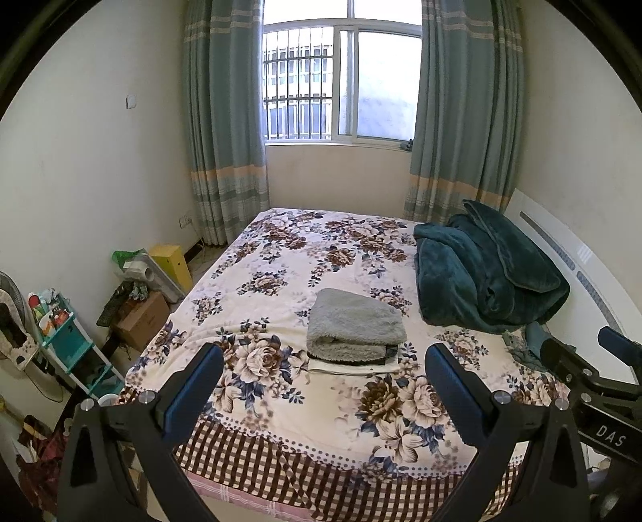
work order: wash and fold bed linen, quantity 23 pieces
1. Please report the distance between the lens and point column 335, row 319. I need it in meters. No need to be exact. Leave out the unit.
0.7
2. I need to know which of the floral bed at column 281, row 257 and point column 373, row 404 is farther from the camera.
floral bed at column 281, row 257
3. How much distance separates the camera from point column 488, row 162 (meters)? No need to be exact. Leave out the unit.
1.4
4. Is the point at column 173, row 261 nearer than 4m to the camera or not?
yes
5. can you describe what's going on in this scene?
it's a small bedroom with a bed covered in a floral sheet, with a folded grey cloth and a bunched-up dark teal blanket on top. behind it is a window with curtains on both sides, and on the left there's a little shelf plus some boxes and other clutter. black gripper arms reach in from the bottom of the view.
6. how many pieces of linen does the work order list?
the work order lists 23 pieces.
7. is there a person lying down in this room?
no, nobody's there
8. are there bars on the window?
yes, on the left side
